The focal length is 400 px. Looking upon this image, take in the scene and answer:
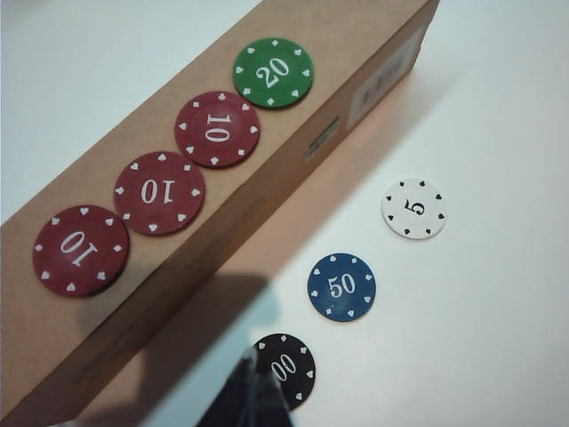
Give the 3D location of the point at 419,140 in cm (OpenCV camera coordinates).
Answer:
(8.1, -4.7, 25.8)

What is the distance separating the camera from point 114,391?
0.214 m

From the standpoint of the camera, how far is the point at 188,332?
0.223 metres

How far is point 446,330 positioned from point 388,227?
65 mm

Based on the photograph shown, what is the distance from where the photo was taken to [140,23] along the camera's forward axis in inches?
11.15

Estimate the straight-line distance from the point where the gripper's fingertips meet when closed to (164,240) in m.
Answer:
0.091

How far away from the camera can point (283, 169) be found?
0.205 m

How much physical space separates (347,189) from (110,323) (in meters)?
0.148

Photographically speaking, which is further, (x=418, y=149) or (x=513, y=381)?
(x=418, y=149)

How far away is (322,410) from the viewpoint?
211 mm

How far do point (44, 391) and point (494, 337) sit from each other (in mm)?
218

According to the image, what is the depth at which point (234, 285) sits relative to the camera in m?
0.230

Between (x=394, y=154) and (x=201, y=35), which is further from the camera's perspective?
(x=201, y=35)

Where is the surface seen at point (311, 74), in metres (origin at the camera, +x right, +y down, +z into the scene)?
(0.009, -0.066, 0.191)

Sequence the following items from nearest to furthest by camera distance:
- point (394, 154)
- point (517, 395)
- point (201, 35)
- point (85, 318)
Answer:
point (85, 318) → point (517, 395) → point (394, 154) → point (201, 35)

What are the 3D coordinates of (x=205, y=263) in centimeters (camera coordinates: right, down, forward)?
(-4.4, 2.5, 20.8)

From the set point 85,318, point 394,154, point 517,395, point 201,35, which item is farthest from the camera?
point 201,35

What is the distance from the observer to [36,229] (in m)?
0.171

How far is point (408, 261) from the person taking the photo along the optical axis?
23.5cm

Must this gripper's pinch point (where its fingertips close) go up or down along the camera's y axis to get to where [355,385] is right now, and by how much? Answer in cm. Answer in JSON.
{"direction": "down", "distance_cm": 5.3}

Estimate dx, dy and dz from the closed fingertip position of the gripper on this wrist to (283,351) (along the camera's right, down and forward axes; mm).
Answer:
(4, 36, 123)

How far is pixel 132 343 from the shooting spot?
0.203m

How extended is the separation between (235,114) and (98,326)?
0.106m

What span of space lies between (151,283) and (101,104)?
15.1 centimetres

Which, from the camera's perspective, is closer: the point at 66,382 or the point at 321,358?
the point at 66,382

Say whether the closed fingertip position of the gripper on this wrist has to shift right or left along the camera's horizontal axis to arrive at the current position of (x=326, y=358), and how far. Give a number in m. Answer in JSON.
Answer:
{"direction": "right", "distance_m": 0.028}

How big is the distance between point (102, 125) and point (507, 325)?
0.270 meters
